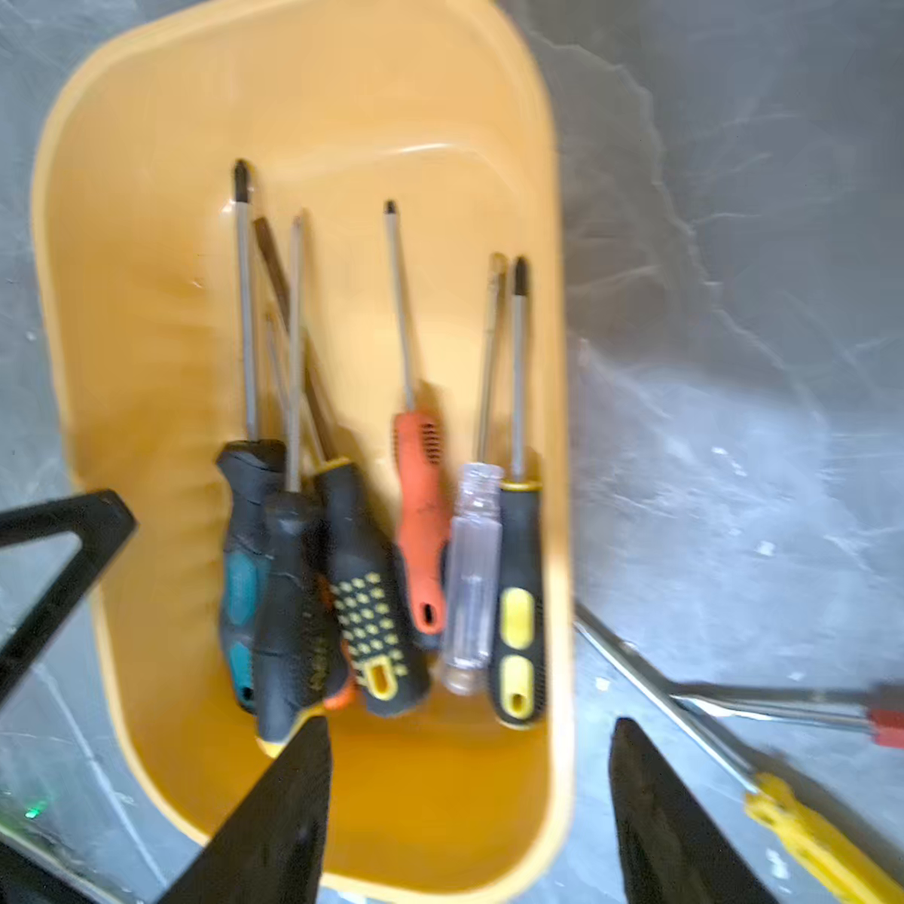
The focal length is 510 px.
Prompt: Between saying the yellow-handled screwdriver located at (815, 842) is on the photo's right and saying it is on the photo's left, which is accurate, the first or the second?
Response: The first

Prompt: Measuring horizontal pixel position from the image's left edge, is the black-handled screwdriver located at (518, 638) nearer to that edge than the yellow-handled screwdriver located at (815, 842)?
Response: Yes

